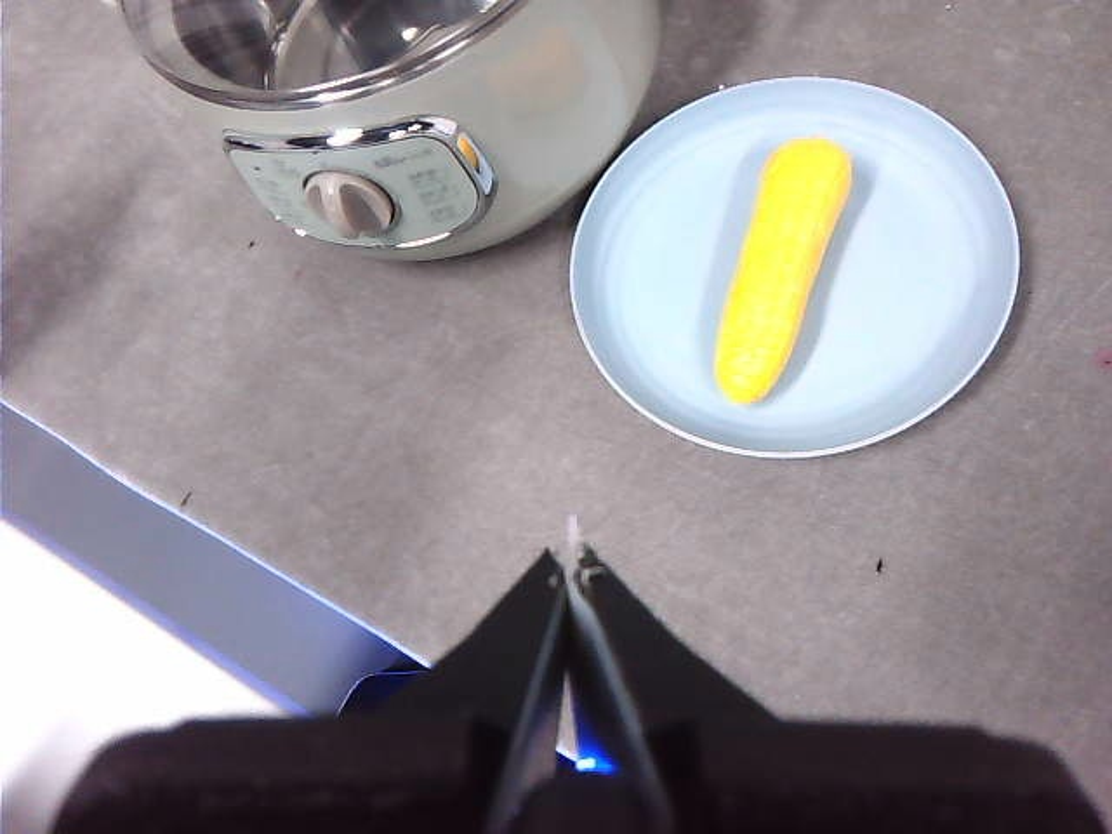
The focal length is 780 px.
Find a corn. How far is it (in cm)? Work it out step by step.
Pixel: (808, 172)
Opposite edges: (732, 400), (819, 140)
Size in the image = √((819 - 732)² + (400 - 140)²) = 274 px
Actual size ≈ 13.0 cm
Depth = focal length × actual size / size in the image = 780 × 13.0 / 274 = 37.0 cm
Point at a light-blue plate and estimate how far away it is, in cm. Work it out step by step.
Pixel: (909, 308)
Opposite edges: (572, 267), (1017, 267)
Size in the image = 1017 - 572 = 445 px
Actual size ≈ 20.1 cm
Depth = focal length × actual size / size in the image = 780 × 20.1 / 445 = 35.2 cm
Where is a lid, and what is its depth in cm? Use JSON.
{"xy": [240, 52], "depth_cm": 40.0}
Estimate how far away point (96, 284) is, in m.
0.495
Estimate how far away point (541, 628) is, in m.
0.099
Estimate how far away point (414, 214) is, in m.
0.350
